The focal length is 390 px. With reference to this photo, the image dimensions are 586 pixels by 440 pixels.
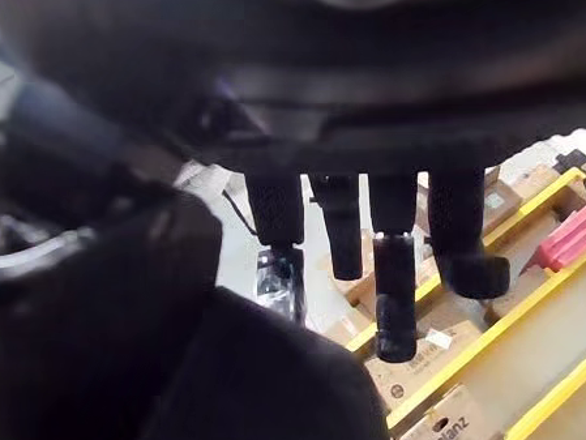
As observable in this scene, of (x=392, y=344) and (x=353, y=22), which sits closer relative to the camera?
(x=353, y=22)

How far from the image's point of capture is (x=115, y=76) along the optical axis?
5.6 cm

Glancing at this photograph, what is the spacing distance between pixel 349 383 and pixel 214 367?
0.02 meters

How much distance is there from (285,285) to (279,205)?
0.02 metres

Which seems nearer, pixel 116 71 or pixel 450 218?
pixel 116 71

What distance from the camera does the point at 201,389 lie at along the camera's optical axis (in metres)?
0.06

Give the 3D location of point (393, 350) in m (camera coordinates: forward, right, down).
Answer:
(0.153, 0.041, 0.054)

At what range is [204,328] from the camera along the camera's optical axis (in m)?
0.07

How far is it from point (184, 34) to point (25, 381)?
4.7cm

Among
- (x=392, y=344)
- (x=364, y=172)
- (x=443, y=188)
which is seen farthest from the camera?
(x=392, y=344)

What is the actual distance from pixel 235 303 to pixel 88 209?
0.03m

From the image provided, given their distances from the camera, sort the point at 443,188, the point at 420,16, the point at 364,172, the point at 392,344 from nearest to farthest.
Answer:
the point at 420,16 → the point at 364,172 → the point at 443,188 → the point at 392,344

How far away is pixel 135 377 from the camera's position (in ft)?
0.19

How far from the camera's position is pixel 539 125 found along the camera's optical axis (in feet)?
0.19

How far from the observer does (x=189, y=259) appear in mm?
65

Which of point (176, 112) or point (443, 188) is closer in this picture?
point (176, 112)

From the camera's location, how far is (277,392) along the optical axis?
61 millimetres

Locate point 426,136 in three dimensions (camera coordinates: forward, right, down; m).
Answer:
(0.061, 0.021, -0.013)

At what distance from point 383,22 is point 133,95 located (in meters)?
0.03

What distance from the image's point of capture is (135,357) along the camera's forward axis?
58 millimetres

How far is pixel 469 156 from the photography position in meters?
0.07

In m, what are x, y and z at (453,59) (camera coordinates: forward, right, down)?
(0.050, 0.020, -0.020)
